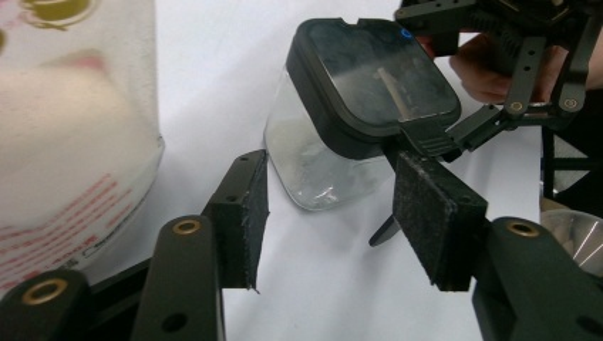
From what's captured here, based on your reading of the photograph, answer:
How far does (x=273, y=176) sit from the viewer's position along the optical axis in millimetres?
204

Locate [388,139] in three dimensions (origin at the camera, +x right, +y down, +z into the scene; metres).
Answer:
(0.039, -0.014, 0.138)

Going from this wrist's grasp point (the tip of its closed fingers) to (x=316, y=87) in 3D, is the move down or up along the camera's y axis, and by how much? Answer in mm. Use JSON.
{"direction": "up", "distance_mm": 40}

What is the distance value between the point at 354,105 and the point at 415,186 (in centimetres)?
6.0

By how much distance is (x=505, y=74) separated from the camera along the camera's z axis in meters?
0.20

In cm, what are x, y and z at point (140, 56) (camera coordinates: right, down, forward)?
(-5.3, -3.8, 10.1)

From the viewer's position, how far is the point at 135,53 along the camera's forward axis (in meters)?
0.10

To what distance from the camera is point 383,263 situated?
0.20 metres

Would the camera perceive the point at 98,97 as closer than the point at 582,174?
Yes

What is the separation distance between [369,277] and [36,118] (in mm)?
173

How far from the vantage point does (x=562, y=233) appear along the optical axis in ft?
0.89

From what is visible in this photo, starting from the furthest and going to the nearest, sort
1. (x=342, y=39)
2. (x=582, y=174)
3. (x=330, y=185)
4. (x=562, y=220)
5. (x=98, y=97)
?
(x=582, y=174)
(x=562, y=220)
(x=330, y=185)
(x=342, y=39)
(x=98, y=97)

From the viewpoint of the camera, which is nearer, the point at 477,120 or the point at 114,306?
the point at 114,306

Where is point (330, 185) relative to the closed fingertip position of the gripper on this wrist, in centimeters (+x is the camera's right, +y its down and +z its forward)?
(0.9, 0.8, 9.4)

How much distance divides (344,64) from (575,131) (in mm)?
1482

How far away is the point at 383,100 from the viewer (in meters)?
0.14

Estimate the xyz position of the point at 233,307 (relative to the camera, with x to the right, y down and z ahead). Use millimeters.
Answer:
(-35, 70, 158)

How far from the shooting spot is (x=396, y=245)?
0.673 ft

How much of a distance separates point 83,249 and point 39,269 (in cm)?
1.5

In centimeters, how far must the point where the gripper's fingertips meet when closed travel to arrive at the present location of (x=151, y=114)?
7.0

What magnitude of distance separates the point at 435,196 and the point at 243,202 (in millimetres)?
49

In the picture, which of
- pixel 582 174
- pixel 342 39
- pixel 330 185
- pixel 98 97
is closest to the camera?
pixel 98 97

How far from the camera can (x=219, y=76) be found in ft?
0.77

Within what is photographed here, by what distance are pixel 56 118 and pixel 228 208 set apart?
5.5cm

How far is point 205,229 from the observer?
0.07 m

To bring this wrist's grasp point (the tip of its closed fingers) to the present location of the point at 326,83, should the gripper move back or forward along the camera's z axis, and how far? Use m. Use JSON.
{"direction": "forward", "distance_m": 0.030}
